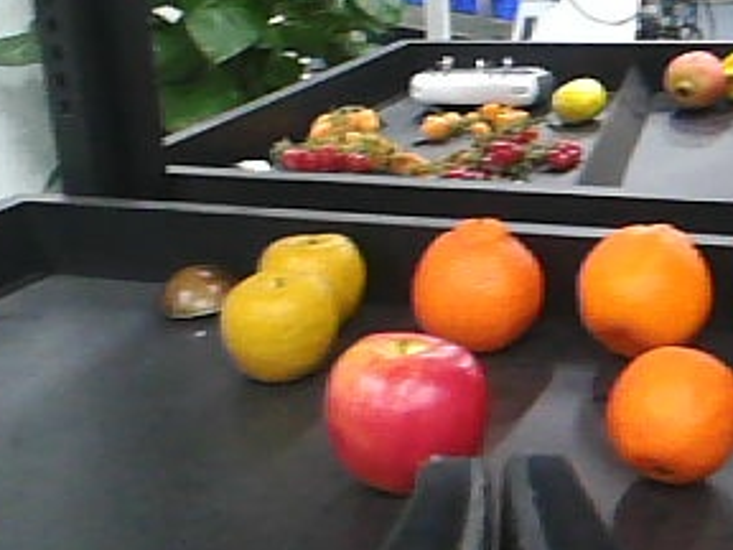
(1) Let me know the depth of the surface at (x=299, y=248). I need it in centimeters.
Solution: 96.9 centimeters.
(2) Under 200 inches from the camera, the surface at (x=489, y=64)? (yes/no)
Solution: Yes.
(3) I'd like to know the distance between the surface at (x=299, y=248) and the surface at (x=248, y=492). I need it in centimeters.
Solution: 26.4 centimeters.
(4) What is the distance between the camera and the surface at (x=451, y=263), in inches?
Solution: 35.3 inches.
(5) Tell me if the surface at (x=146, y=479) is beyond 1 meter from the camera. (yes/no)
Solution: No.
